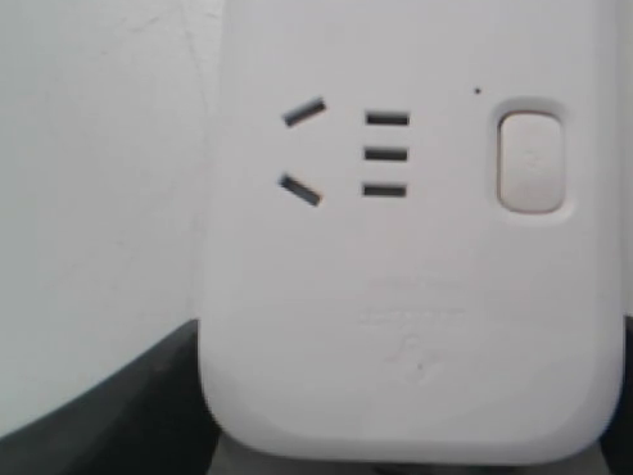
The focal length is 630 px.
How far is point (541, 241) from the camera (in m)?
0.105
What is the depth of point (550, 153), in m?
0.108
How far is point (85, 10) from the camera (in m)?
0.137
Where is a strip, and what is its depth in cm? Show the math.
Location: (407, 262)
Edges: (217, 202), (618, 202)
Apparent span = 618 - 217 = 401 px
Physical span: about 6.7 cm
Distance from the camera = focal length * physical span / apparent span = 630 * 6.7 / 401 = 10.5 cm
